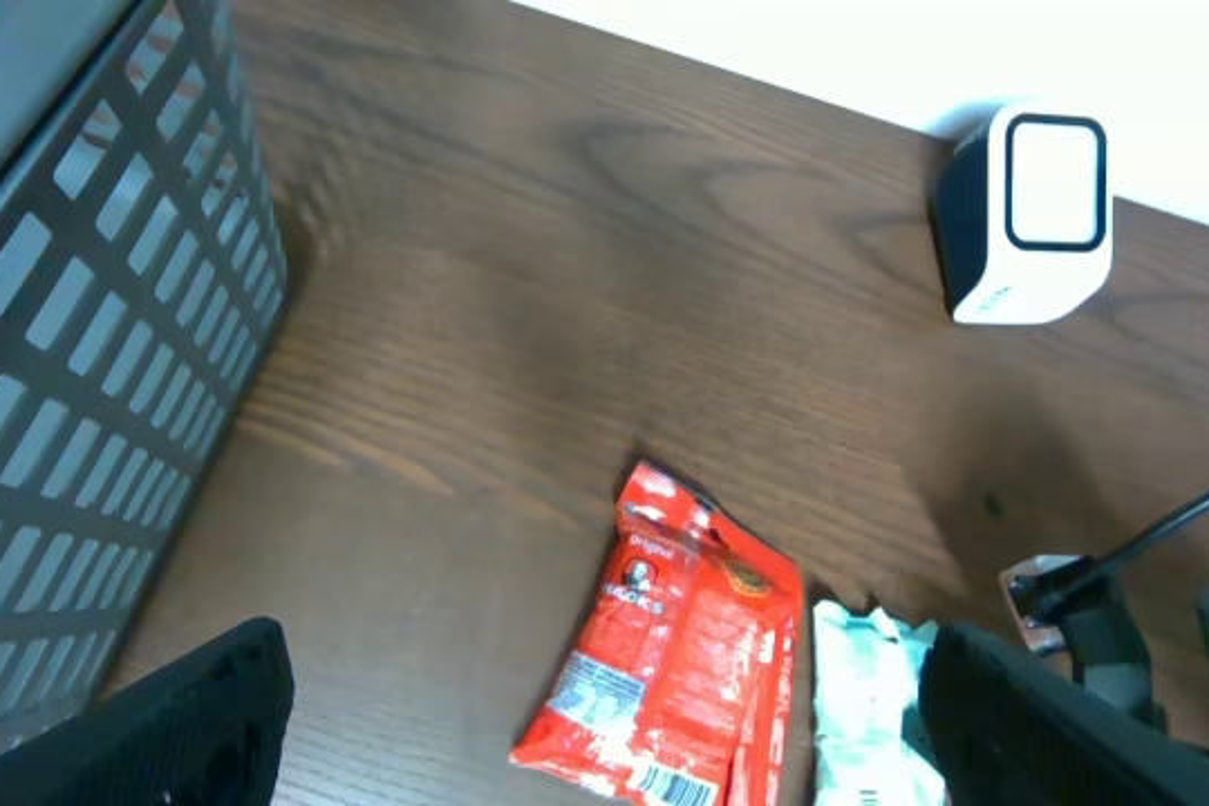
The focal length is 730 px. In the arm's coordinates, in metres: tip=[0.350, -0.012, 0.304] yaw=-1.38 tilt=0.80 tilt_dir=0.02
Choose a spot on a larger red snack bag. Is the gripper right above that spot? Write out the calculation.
Larger red snack bag: at (663, 719)
Where the gripper would land: (491, 653)
Offset right in the image ≈ 0.086 m
Offset up in the image ≈ -0.030 m
Image right, in the arm's axes = (cos(yaw), sin(yaw)) = (cos(-1.38), sin(-1.38)) = (0.190, -0.982)
Image up, in the arm's axes = (-sin(yaw), cos(yaw)) = (0.982, 0.190)
Move = offset right × image right + offset up × image up = 0.086 × (0.190, -0.982) + (-0.030) × (0.982, 0.190) = (-0.013, -0.090) m
Goal = tip + move = (0.350, -0.012) + (-0.013, -0.090) = (0.337, -0.102) m
Length of the move = √((-0.013)² + (-0.090)²) = 0.091 m
Lined up (within 0.02 m)? 0.091 ≥ 0.02, so no
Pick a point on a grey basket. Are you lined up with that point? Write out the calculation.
Grey basket: at (86, 269)
Where the gripper would land: (491, 653)
Offset right in the image ≈ -0.127 m
Offset up in the image ≈ 0.100 m
Image right, in the arm's axes = (cos(yaw), sin(yaw)) = (cos(-1.38), sin(-1.38)) = (0.190, -0.982)
Image up, in the arm's axes = (-sin(yaw), cos(yaw)) = (0.982, 0.190)
Move = offset right × image right + offset up × image up = -0.127 × (0.190, -0.982) + 0.100 × (0.982, 0.190) = (0.074, 0.144) m
Goal = tip + move = (0.350, -0.012) + (0.074, 0.144) = (0.424, 0.132) m
Length of the move = √(0.074² + 0.144²) = 0.162 m
Lined up (within 0.02 m)? 0.162 ≥ 0.02, so no
